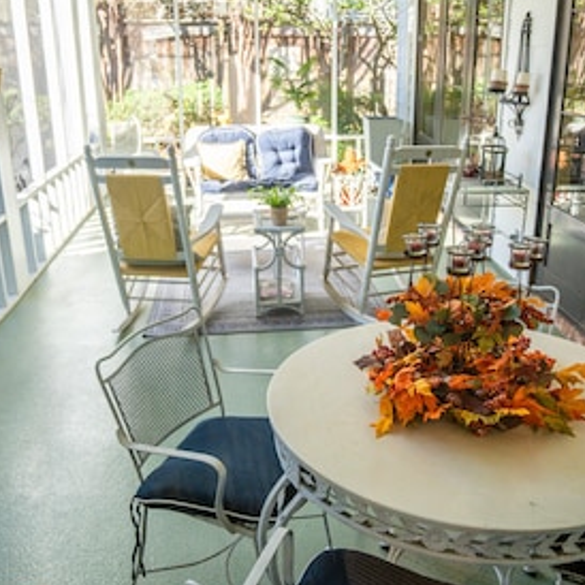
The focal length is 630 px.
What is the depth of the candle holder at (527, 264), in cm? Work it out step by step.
Edge pixels: (534, 236), (523, 294)
True size: about 15.6 cm
Size in the image = sqrt((534 - 523)^2 + (294 - 236)^2) = 59 px
Depth = focal length * true size / size in the image = 630 * 15.6 / 59 = 166.6 cm
